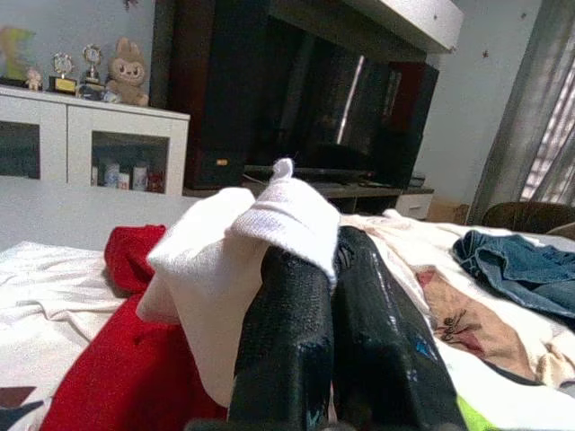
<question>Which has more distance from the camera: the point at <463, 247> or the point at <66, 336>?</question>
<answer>point at <463, 247></answer>
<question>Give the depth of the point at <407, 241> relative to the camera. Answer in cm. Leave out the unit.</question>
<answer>65.8</answer>
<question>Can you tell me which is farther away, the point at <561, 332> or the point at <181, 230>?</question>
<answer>point at <561, 332></answer>
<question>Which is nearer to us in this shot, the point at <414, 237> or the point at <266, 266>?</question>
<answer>point at <266, 266></answer>
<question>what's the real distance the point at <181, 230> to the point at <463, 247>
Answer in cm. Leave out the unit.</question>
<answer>65.1</answer>
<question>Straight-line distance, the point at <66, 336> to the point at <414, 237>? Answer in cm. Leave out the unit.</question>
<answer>60.7</answer>
